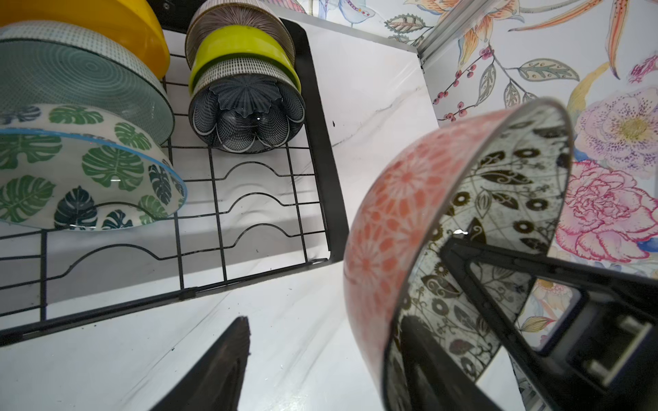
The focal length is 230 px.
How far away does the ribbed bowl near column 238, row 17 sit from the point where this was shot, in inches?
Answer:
Looks like 8.5 inches.
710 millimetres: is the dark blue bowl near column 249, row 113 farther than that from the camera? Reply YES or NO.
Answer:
NO
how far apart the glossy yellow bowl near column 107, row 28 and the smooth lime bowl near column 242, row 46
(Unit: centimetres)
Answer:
The distance is about 10.2 centimetres.
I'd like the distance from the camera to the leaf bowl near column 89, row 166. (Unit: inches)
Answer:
The leaf bowl near column 89, row 166 sits about 7.9 inches away.
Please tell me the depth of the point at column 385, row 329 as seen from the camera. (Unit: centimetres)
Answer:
Around 5.8 centimetres.
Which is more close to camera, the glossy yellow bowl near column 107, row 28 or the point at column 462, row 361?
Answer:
the point at column 462, row 361
